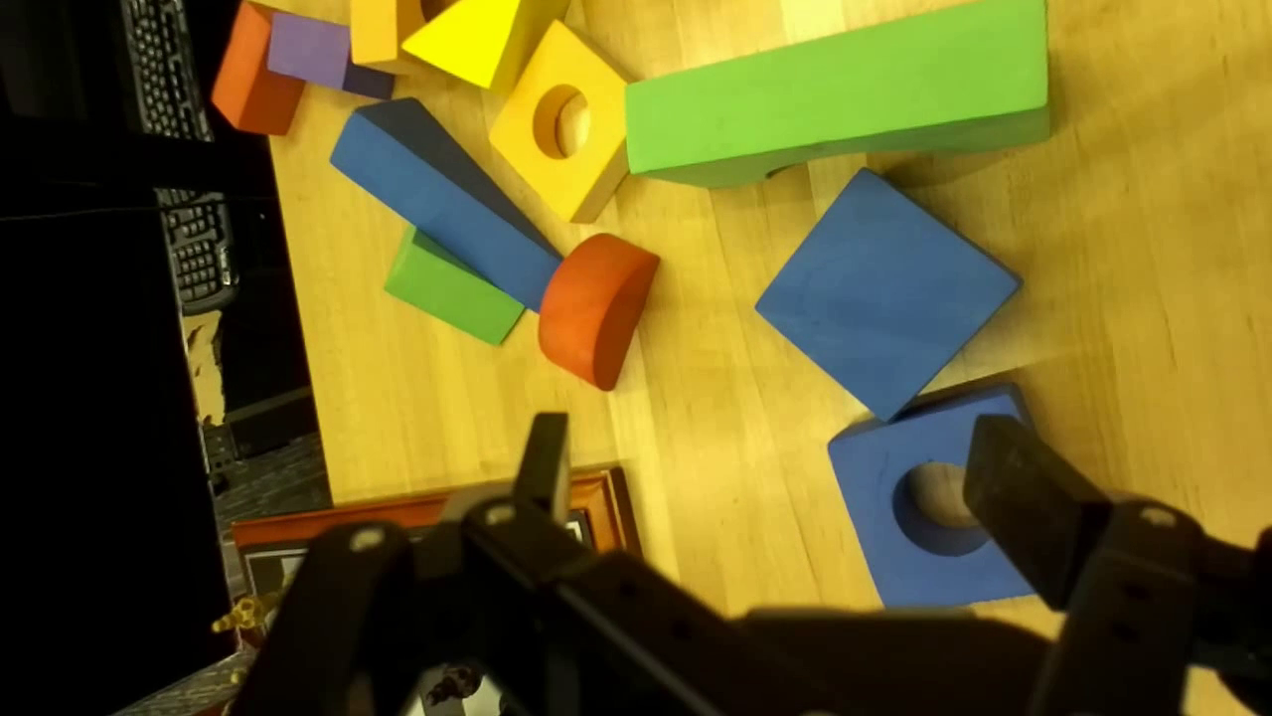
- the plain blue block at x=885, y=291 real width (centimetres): 7.5
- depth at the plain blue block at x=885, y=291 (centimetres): 29.6
